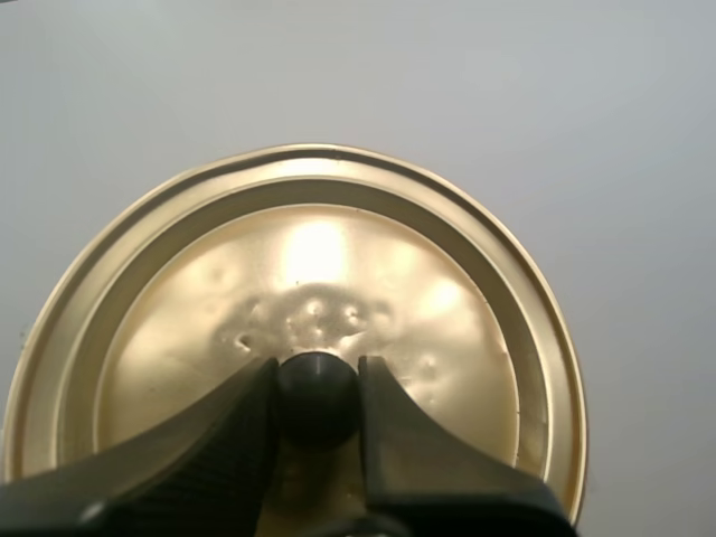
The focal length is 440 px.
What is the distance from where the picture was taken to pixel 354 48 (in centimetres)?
25.7

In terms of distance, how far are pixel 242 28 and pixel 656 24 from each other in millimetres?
271

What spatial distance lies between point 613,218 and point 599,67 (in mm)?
106

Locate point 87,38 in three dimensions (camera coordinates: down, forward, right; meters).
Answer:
(-0.128, 0.240, -0.155)

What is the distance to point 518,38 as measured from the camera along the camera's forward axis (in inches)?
10.76

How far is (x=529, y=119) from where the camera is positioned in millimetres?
254

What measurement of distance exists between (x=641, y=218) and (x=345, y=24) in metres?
0.21

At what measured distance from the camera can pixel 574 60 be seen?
0.27 metres

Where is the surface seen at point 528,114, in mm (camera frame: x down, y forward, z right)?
(-90, 255, 96)

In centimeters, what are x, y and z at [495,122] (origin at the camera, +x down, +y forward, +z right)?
(-8.4, 25.1, 7.5)

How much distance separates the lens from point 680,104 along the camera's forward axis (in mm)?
269

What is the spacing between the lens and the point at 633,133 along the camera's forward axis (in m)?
0.26

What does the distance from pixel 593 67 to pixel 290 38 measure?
18.9cm

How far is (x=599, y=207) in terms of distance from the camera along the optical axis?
0.24 metres

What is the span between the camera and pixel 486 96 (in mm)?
256

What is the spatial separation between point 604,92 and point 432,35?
0.11m

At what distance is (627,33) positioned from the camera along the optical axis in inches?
11.17

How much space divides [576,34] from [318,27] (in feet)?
0.55
